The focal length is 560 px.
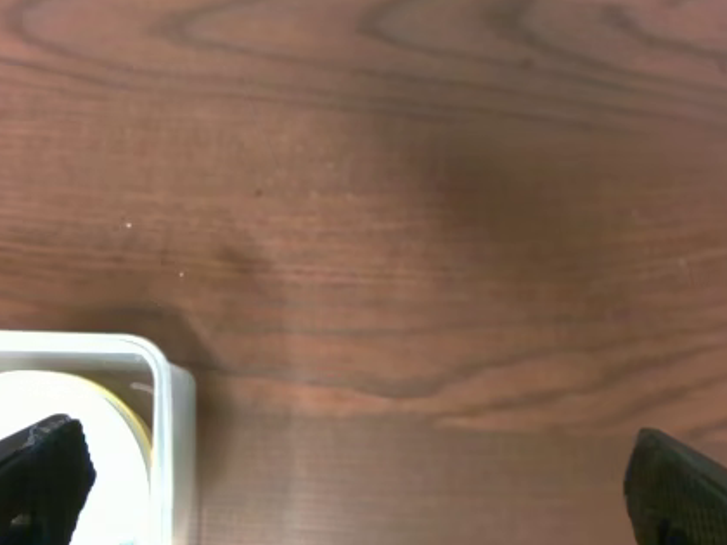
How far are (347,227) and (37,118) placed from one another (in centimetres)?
21.3

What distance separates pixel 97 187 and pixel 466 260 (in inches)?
9.22

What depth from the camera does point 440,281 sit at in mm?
344

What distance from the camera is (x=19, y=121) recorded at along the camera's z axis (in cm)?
35.3

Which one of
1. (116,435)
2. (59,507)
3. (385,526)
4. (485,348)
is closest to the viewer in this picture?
(59,507)

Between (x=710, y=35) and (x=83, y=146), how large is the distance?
1.399 ft

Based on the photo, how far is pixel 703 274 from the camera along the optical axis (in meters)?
0.351

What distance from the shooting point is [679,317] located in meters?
0.345

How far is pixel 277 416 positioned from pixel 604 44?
0.325m

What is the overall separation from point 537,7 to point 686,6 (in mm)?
105

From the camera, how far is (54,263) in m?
0.336

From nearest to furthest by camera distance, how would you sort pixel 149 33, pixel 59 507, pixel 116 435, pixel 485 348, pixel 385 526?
pixel 59 507 < pixel 116 435 < pixel 385 526 < pixel 485 348 < pixel 149 33

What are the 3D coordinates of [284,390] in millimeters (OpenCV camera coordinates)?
(-46, 68, 327)

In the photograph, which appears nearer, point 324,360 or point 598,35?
point 324,360

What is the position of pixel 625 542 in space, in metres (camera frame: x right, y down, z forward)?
(0.146, 0.151, 0.317)

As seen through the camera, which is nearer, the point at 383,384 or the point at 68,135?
the point at 383,384

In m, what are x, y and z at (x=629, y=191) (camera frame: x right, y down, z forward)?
(0.169, -0.052, 0.361)

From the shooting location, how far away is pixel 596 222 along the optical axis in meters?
0.355

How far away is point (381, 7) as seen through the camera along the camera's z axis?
380mm

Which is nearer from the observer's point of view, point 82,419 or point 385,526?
point 82,419

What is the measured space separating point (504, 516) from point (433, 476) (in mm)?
45

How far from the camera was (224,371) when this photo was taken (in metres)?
0.328

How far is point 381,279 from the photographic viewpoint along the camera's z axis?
1.123 ft
